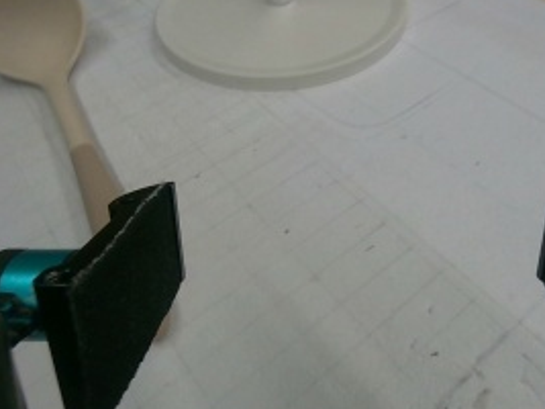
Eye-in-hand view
Operator: Report the depth difference of the spoon at (35, 35) with respect to the spot at pixel (360, 297).
Robot: The spoon at (35, 35) is farther by 156 millimetres.
Operator: Report the depth difference of the spot at pixel (213, 197) with respect to the spot at pixel (476, 273).
Robot: The spot at pixel (213, 197) is farther by 50 millimetres.
Operator: Report the depth difference of the spot at pixel (203, 242) with respect to the spot at pixel (388, 379).
Robot: The spot at pixel (203, 242) is farther by 55 millimetres.
Operator: Report the depth difference of the spot at pixel (399, 405) with respect to the spot at pixel (170, 281).
Robot: The spot at pixel (399, 405) is farther by 83 millimetres.
